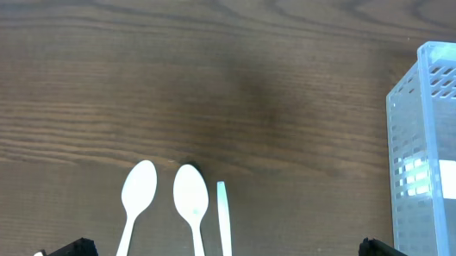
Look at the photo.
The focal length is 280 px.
If this photo were printed as a transparency, would the container at (442, 100) appear on the left or right when viewed face-down?
left
Which vertical line of a 3x3 composition grid lies closer to the container at (442, 100): left or right?
right
